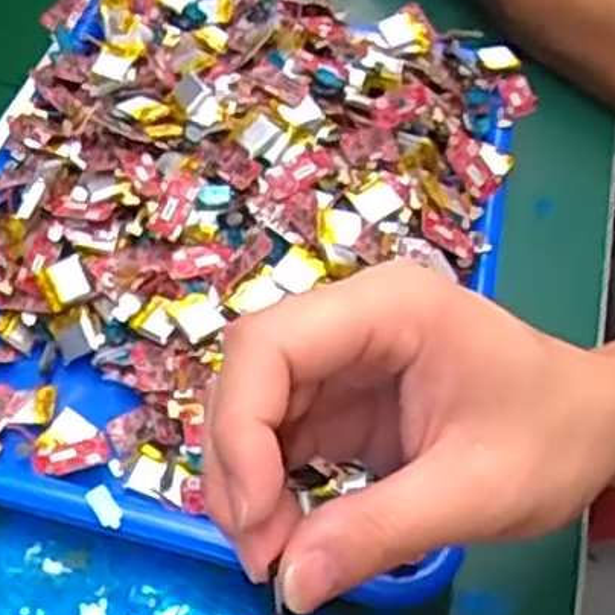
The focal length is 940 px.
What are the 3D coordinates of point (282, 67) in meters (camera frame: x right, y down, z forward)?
(-0.013, -0.120, 0.468)

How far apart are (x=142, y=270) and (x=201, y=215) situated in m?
0.04

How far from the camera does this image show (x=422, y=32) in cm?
50.2

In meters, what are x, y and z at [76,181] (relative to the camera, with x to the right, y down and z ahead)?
(-0.107, -0.058, 0.426)

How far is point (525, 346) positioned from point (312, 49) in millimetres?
268

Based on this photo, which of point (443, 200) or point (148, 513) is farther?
point (443, 200)

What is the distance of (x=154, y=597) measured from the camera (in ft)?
1.19

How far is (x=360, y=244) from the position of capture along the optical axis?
0.41 meters

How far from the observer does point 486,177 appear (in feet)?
1.49

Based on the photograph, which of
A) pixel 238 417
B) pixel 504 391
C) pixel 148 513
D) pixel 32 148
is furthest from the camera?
pixel 32 148

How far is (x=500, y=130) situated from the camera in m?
0.51

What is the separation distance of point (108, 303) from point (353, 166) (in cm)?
12.9

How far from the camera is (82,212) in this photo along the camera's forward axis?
412 millimetres

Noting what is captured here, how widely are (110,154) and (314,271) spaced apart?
0.352ft

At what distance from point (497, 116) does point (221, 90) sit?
152 millimetres

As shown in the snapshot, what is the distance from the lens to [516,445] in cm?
23.7

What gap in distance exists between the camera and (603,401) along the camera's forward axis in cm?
25.6

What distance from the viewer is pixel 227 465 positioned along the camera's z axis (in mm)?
216

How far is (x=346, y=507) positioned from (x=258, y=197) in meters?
0.22

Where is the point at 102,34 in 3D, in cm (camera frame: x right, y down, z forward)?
(-11.5, -15.3, 51.8)

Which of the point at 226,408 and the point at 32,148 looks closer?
the point at 226,408

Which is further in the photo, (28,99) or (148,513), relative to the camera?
(28,99)

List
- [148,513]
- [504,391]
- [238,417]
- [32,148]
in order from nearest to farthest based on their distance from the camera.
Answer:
[238,417], [504,391], [148,513], [32,148]
